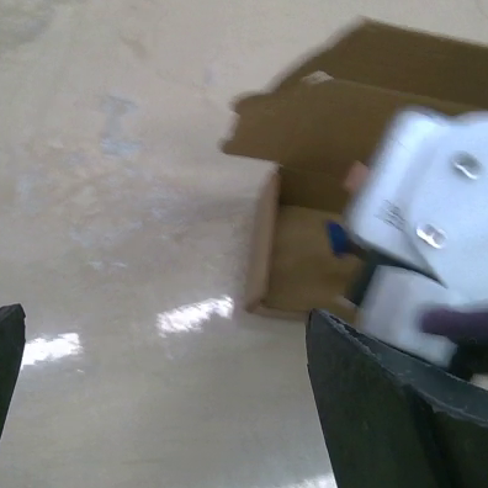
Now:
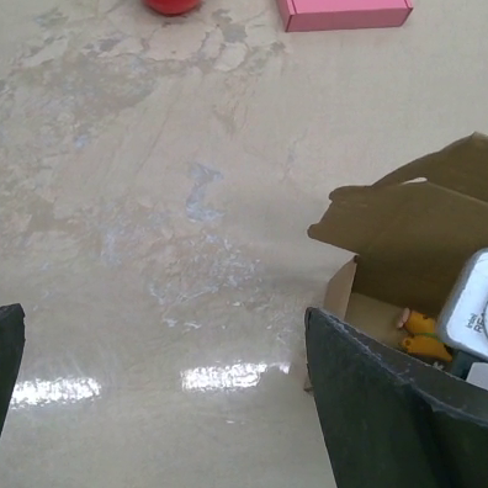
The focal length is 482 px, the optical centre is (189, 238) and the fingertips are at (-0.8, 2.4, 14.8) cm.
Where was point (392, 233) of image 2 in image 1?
[305, 137]
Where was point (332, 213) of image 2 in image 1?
[241, 126]
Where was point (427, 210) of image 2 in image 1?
[334, 107]
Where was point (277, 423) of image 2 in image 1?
[219, 349]
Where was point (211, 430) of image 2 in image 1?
[151, 367]
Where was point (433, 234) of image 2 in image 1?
[345, 132]
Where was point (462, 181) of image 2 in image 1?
[363, 71]
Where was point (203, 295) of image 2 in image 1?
[128, 232]
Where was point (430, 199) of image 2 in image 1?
[336, 95]
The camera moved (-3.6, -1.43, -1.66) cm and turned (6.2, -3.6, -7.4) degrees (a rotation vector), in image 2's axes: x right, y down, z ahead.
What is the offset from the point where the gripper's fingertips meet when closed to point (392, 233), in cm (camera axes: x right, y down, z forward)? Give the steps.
Match in image 1: (305, 137)
Lens distortion: small
With the camera's turn undone = (305, 137) rotated by (-6.2, 3.6, 7.4) degrees = (344, 207)
Disparity in x = 344 - 392 = -48 px
Pixels from centre = 344 - 189 = 155 px
Depth = (focal length × move right - pixels from centre × move ahead) / disparity = (482 × (-3.6) - 155 × (-1.66)) / (-48) = (-1735.2 - (-257.3)) / (-48) = -1477.9 / (-48) = 30.8 cm
Right of the camera = (x - centre x) × depth / focal length = (392 - 189) × 30.8 / 482 = 13.0 cm
Down from the camera = (y - centre y) × depth / focal length = (233 - 238) × 30.8 / 482 = -0.3 cm
From the fingertips = (right, down, depth) - fingertips = (13.0, -0.3, 30.8) - (-0.8, 2.4, 14.8) = (13.8, -2.7, 16.0) cm
Is that point where the fingertips would close? no
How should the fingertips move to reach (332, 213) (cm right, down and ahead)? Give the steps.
Match in image 1: (241, 126)
Lens distortion: small
With the camera's turn undone = (241, 126) rotated by (-6.2, 3.6, 7.4) degrees = (281, 188)
Disparity in x = 281 - 332 = -51 px
Pixels from centre = 281 - 189 = 92 px
Depth = (focal length × move right - pixels from centre × move ahead) / disparity = (482 × (-3.6) - 92 × (-1.66)) / (-51) = (-1735.2 - (-152.72)) / (-51) = -1582.48 / (-51) = 31.0 cm
Right of the camera = (x - centre x) × depth / focal length = (332 - 189) × 31.0 / 482 = 9.2 cm
Down from the camera = (y - centre y) × depth / focal length = (213 - 238) × 31.0 / 482 = -1.6 cm
From the fingertips = (right, down, depth) - fingertips = (9.2, -1.6, 31.0) - (-0.8, 2.4, 14.8) = (10.0, -4.0, 16.2) cm
Is that point where the fingertips would close? no
